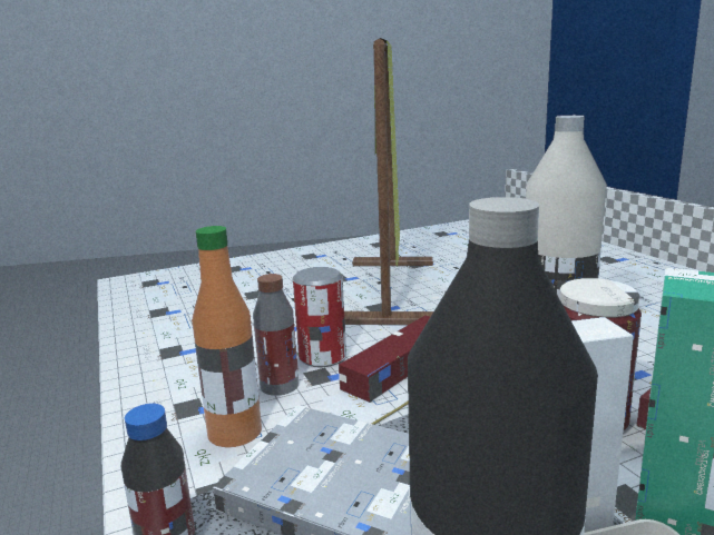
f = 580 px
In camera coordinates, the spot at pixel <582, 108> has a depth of 165.9 centimetres.
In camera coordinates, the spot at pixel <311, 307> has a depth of 74.0 centimetres.
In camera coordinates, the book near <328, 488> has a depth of 50.8 centimetres.
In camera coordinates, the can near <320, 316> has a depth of 74.3 centimetres.
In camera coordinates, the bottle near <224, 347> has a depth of 57.5 centimetres.
